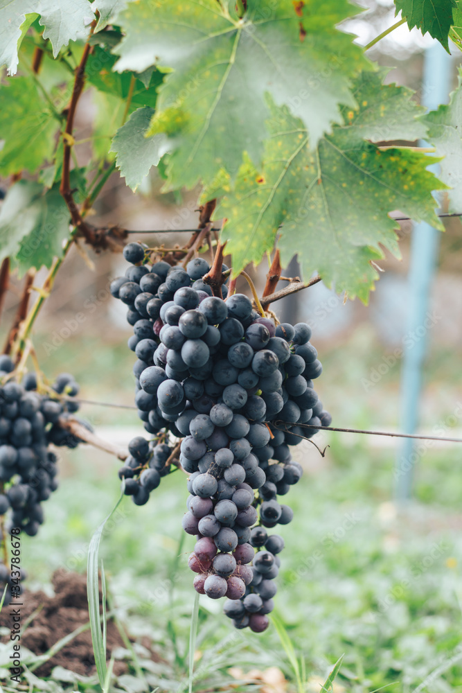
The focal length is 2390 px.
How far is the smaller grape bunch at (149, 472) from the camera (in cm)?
168.4
